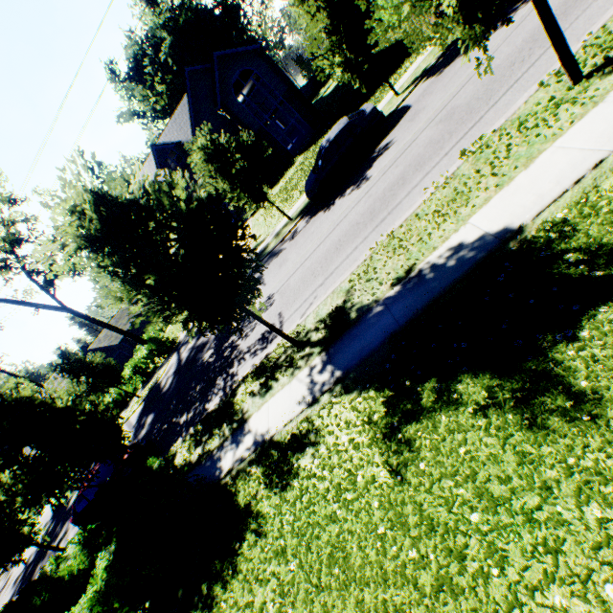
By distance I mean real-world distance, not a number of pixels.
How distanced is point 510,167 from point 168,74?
68.4m

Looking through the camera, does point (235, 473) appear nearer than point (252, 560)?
No

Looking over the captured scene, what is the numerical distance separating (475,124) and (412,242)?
13.2 feet

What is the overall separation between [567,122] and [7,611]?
20600 mm

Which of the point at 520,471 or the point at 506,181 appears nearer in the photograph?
the point at 520,471

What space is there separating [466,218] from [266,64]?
24.1 meters

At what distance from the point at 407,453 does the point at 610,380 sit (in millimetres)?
2365

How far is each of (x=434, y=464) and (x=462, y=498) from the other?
491 mm

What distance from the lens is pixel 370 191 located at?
11.1 m

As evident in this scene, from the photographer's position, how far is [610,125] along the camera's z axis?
15.5 feet

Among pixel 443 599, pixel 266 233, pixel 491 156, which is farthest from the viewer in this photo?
pixel 266 233

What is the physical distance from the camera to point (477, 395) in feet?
12.7

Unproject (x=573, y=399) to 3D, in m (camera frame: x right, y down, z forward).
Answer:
(2.67, 0.93, 3.07)

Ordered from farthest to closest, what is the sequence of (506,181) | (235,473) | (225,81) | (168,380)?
(225,81) > (168,380) > (235,473) > (506,181)

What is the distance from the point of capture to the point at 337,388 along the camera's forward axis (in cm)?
623

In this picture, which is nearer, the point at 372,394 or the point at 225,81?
the point at 372,394

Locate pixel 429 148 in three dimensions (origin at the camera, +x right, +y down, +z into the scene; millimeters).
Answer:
(3749, -4799, 9336)

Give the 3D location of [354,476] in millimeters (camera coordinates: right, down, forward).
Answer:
(720, 2531, 4562)

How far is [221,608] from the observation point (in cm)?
505

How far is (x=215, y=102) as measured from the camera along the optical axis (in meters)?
23.2

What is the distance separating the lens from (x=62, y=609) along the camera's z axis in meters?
8.74

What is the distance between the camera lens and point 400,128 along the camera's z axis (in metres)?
12.4

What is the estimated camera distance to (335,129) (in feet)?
46.1
